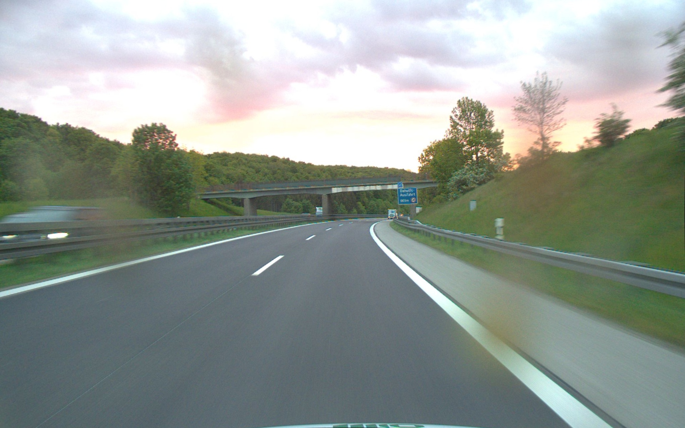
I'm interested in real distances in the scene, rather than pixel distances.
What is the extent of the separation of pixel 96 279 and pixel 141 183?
64.9 m

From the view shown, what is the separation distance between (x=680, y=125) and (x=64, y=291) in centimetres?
1963

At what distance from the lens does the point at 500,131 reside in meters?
69.8

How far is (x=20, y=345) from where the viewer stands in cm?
646

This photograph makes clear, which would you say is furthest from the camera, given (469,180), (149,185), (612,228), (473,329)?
(149,185)

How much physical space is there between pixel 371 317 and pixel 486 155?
6564 cm

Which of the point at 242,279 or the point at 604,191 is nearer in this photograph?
the point at 242,279

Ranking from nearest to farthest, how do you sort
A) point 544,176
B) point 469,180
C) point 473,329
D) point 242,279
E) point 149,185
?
point 473,329
point 242,279
point 544,176
point 469,180
point 149,185

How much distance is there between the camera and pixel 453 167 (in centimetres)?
7755

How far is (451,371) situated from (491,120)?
234ft

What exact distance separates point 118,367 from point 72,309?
3.76 meters

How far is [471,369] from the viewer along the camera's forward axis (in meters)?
5.68

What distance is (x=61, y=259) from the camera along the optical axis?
51.1ft

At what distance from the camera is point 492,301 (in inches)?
397

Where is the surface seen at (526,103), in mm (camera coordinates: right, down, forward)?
(15596, -8904, 50256)

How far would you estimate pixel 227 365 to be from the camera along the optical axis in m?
5.68

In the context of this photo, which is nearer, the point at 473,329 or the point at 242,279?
the point at 473,329

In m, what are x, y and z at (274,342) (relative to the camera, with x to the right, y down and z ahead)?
(-0.86, 1.47, 6.70)

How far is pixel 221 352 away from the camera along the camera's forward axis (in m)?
6.27

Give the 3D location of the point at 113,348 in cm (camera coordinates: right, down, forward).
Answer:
(-260, 145, 636)

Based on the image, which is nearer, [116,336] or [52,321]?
[116,336]

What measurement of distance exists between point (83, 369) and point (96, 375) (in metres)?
0.36

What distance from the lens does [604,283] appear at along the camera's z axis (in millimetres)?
11039
